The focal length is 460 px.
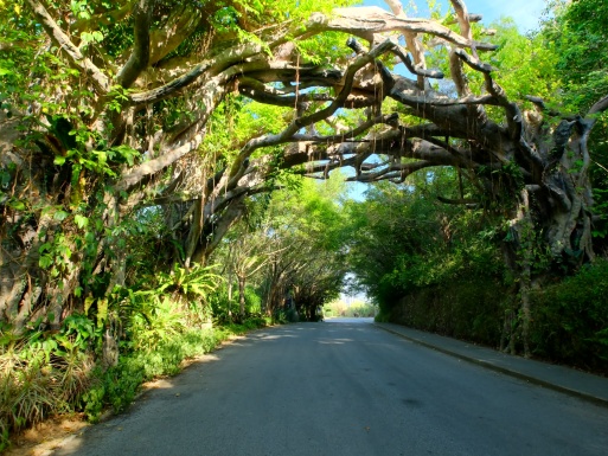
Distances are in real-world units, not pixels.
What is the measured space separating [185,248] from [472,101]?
938cm

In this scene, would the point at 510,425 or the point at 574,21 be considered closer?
the point at 510,425

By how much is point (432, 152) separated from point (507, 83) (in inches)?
136

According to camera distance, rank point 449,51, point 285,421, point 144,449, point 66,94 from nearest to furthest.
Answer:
1. point 144,449
2. point 285,421
3. point 66,94
4. point 449,51

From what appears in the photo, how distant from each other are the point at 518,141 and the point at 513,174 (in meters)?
0.90

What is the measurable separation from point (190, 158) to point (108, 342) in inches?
174

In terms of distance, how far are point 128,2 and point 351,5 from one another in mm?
6429

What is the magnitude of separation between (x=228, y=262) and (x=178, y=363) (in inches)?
592

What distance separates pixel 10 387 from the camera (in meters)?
4.87

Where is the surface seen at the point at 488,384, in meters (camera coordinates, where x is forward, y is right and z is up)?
(8.04, 3.20, -2.71)

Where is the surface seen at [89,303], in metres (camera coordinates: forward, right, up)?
(7.03, -3.26, -1.15)

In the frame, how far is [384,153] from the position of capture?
15.1 meters

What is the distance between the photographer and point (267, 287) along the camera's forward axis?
34201 mm

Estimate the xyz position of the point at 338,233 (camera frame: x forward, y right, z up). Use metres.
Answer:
(31.50, 2.33, -0.41)

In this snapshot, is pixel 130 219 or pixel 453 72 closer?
pixel 130 219

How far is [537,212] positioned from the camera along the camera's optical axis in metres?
13.7

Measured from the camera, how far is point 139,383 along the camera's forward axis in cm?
729

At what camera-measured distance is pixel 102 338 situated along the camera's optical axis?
741 centimetres

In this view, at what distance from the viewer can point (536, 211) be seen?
44.9 feet

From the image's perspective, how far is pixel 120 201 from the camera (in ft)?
25.0

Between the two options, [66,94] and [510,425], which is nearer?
[510,425]

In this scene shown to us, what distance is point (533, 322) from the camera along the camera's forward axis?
37.0 ft

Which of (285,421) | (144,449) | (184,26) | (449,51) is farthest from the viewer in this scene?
(449,51)
